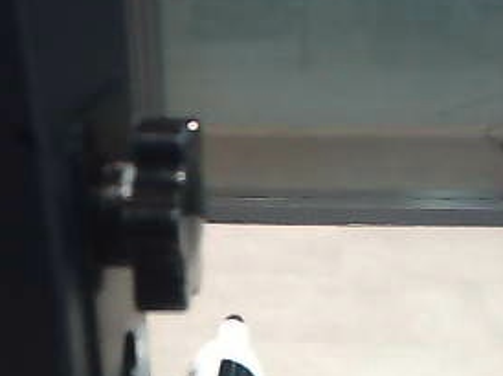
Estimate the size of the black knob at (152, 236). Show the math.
Physical size ≈ 2.3 cm
Opposite edges: (152, 118), (152, 309)
Apparent size = 309 − 118 = 191 px
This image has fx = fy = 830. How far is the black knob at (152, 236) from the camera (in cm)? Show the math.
Depth = focal length × physical size / apparent size = 830 × 2.3 / 191 = 10.0 cm
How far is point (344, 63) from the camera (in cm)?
205.3
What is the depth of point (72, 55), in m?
0.087
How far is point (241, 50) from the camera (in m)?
2.057
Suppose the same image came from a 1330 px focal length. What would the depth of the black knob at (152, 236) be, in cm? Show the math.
Depth = focal length × physical size / apparent size = 1330 × 2.3 / 191 = 16.0 cm
